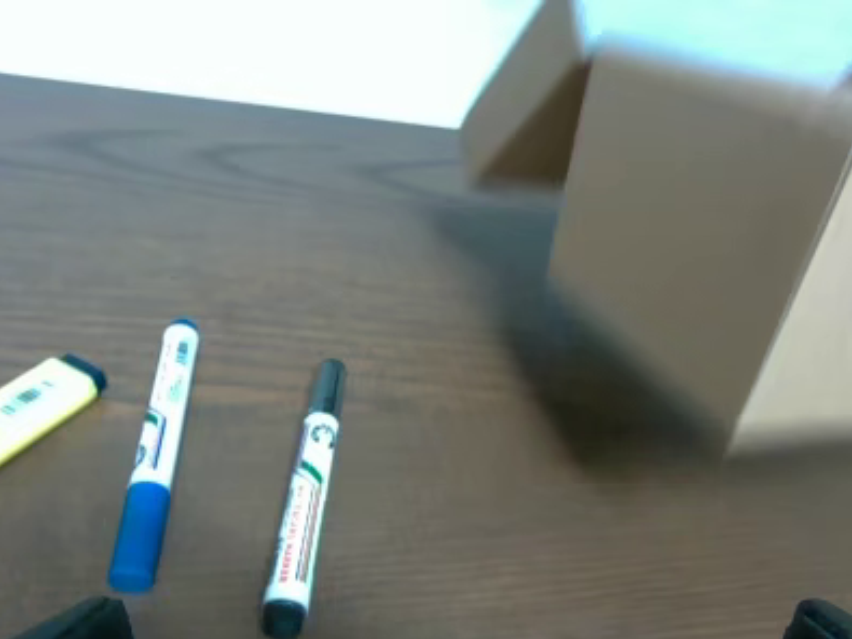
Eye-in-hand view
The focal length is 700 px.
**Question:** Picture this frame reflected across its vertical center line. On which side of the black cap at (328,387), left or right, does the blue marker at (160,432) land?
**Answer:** Right

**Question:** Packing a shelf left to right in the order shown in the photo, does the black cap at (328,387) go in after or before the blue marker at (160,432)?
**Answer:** After

